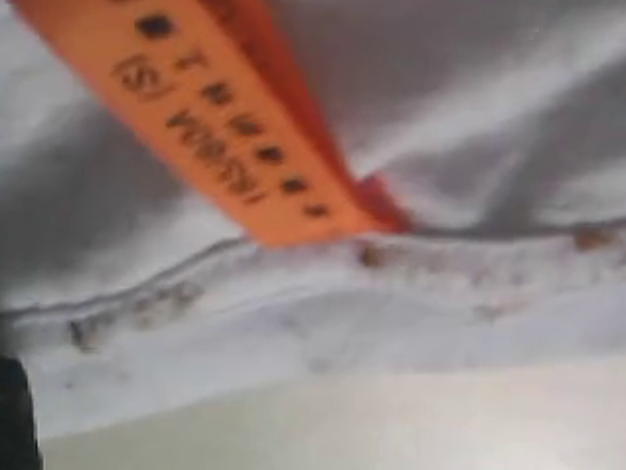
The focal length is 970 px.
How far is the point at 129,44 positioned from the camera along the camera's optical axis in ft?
0.304

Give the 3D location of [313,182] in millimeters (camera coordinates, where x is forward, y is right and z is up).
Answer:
(108, 0, 6)

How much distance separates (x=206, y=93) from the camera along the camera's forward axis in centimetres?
9.7

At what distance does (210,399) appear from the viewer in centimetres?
13.9

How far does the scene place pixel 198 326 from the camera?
0.127 m

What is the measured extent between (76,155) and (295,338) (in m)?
0.037

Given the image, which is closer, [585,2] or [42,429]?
[585,2]

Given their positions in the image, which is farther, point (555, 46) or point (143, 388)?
point (143, 388)

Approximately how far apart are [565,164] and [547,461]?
2.30 inches

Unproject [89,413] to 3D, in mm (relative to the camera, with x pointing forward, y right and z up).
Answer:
(137, -29, -24)

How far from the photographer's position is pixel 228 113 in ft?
0.326

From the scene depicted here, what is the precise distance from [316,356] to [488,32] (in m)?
0.053

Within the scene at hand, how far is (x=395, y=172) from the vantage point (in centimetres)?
11.2

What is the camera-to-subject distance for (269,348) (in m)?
0.131

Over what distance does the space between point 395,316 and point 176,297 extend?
28 millimetres

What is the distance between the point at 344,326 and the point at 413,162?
28 mm

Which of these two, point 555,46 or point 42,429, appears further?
point 42,429

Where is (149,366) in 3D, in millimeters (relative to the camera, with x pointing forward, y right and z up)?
(131, -21, -17)

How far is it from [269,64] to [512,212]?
1.46 inches

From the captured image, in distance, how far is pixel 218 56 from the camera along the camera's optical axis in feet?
0.307

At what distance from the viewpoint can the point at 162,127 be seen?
0.330 ft
